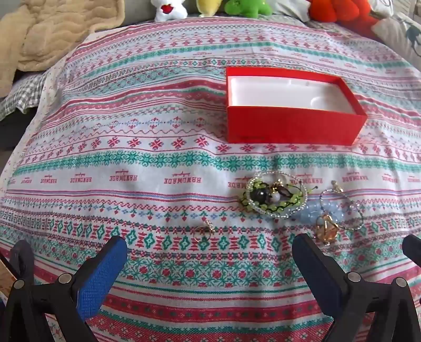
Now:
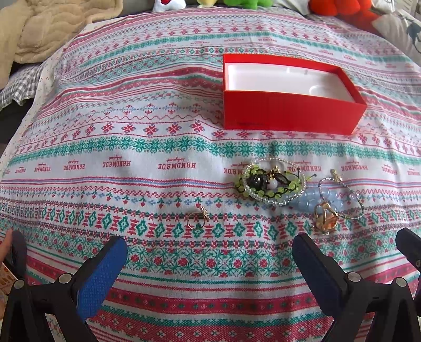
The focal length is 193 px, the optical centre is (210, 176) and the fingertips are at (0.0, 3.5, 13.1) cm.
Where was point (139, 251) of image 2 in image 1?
[147, 263]
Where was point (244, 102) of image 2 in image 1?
[247, 117]
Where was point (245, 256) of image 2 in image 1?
[249, 268]
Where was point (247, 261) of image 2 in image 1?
[251, 271]
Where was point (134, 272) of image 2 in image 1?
[143, 283]
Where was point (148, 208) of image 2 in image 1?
[155, 221]
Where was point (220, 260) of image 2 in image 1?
[226, 271]
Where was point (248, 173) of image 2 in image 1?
[252, 187]
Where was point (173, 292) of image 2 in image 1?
[181, 302]
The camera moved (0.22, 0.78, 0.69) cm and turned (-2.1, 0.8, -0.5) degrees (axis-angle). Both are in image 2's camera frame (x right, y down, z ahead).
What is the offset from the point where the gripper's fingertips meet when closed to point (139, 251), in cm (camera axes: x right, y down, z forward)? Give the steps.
Same point in image 1: (147, 263)
Lens distortion: too large to triangulate
Depth ≈ 15.9 cm
Right of the camera ≈ -6.6 cm
Down from the camera ≈ 6.9 cm
From the fingertips = (right, down, depth) − fingertips = (-6.6, 6.9, 15.9) − (0.0, 3.5, 13.1) = (-6.6, 3.4, 2.8) cm
Would closing now pinch that exact spot? no
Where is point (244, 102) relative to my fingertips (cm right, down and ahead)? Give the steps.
Same point in image 1: (247, 117)
Lens distortion: small
Without the rotation = (247, 117) rotated by (2.1, -0.8, 0.5) degrees = (245, 110)
Disparity in y = 110 − 102 = 8 px, too small to triangulate
Depth ≈ 19.8 cm
Right of the camera ≈ 3.7 cm
Down from the camera ≈ -8.1 cm
From the fingertips = (right, down, depth) − fingertips = (3.7, -8.1, 19.8) − (0.0, 3.5, 13.1) = (3.7, -11.6, 6.7) cm
Would closing now pinch that exact spot? no
